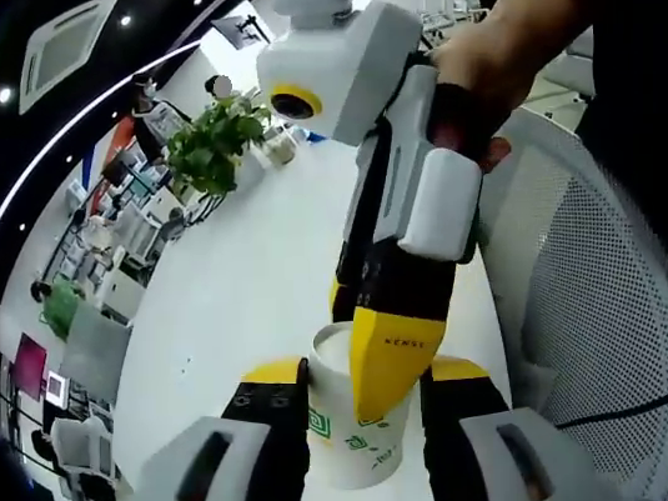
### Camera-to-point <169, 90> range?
4547 millimeters

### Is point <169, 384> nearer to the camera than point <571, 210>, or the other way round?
point <571, 210>

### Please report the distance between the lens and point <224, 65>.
4175 millimeters

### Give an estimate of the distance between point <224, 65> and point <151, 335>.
5643 millimeters

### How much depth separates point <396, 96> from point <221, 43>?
3752 millimeters

